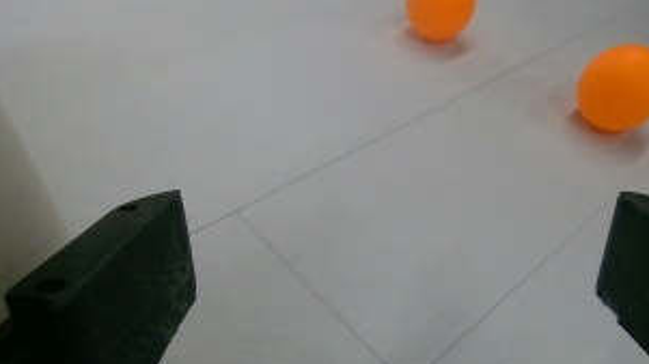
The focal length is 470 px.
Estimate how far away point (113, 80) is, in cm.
22.4
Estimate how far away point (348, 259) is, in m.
0.170
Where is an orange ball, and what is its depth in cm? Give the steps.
Pixel: (624, 80)
Edges: (624, 46), (624, 130)
Apparent size = 130 - 46 = 84 px
True size ≈ 3.8 cm
Distance from the camera = focal length × true size / apparent size = 470 × 3.8 / 84 = 21.3 cm
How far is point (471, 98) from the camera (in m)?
0.246
